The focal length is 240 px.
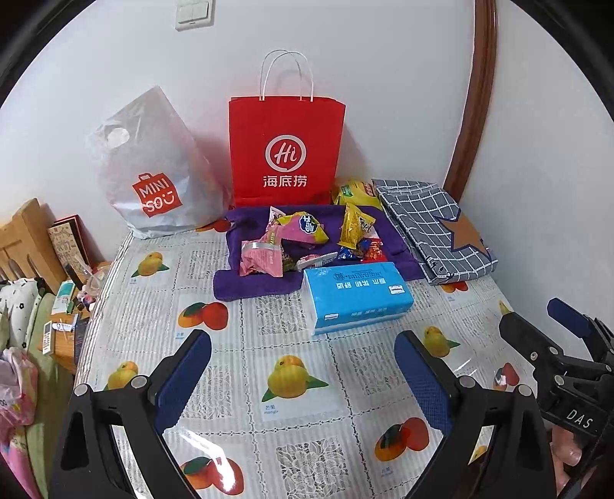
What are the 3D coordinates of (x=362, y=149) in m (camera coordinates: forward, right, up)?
(0.578, 0.163, 0.321)

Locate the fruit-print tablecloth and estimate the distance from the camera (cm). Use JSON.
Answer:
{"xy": [292, 384], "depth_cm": 27.9}

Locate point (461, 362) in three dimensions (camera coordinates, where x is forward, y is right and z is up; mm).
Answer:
(302, 264, -159)

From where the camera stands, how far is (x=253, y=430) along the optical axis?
9.00 inches

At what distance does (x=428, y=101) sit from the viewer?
48.0 centimetres

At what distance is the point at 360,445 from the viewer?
22.2cm

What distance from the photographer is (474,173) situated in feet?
1.901

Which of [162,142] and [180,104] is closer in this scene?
[162,142]

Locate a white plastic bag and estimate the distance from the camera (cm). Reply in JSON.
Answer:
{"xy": [154, 172], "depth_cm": 35.2}

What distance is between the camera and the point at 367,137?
0.555 meters

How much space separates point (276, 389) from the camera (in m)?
0.271

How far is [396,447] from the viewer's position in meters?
0.216

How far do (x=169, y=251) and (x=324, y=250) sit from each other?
0.320 meters

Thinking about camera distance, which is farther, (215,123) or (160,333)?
(215,123)

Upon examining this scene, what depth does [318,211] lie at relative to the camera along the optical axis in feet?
1.735

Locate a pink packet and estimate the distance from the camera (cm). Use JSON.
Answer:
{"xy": [261, 259], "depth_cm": 32.9}

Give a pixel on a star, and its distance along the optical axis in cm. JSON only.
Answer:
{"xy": [466, 234], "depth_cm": 51.1}

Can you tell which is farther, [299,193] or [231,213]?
[299,193]

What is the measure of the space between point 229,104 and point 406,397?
0.560 metres

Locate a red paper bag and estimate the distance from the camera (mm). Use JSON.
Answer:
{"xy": [286, 153], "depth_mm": 446}

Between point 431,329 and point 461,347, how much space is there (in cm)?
6.8

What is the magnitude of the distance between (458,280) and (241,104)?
0.557 m

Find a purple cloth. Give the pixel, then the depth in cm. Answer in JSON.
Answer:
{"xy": [250, 286], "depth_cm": 36.1}
